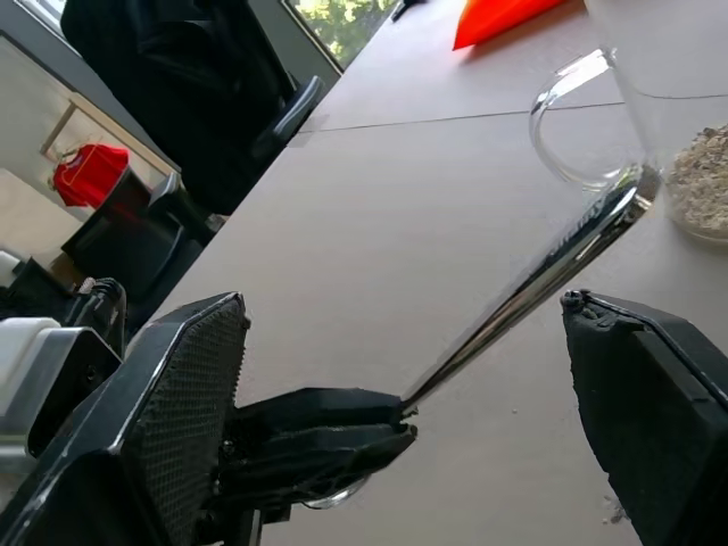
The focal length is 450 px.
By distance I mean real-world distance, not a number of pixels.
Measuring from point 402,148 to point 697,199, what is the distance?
0.249 metres

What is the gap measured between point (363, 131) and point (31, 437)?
0.427 meters

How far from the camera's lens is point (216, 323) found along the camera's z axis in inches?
3.43

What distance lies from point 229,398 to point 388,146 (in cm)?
36.5

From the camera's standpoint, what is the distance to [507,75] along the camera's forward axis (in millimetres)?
358

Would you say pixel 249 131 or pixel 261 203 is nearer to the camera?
pixel 261 203

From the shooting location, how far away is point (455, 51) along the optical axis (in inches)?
17.59

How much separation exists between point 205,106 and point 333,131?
427 millimetres

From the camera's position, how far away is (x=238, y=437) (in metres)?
0.124

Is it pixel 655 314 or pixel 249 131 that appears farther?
pixel 249 131

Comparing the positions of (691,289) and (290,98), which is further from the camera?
(290,98)

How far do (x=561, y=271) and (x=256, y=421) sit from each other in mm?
87

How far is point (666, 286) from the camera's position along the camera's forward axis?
0.185m

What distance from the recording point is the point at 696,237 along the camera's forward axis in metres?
0.189

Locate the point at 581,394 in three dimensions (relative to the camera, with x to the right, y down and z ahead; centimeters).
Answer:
(4.5, 2.3, 9.1)

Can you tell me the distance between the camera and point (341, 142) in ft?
1.660

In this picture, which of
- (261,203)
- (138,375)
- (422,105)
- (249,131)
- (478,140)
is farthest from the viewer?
(249,131)

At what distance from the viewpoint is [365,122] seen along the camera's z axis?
0.492 m

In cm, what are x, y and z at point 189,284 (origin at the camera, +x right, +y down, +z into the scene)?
(-21.5, 0.5, 58.1)

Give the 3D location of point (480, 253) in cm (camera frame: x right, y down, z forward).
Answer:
(7.1, -1.6, 26.3)

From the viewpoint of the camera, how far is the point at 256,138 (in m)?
0.893

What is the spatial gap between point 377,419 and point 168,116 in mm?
908

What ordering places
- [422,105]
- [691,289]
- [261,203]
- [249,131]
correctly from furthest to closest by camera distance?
[249,131] > [261,203] > [422,105] > [691,289]
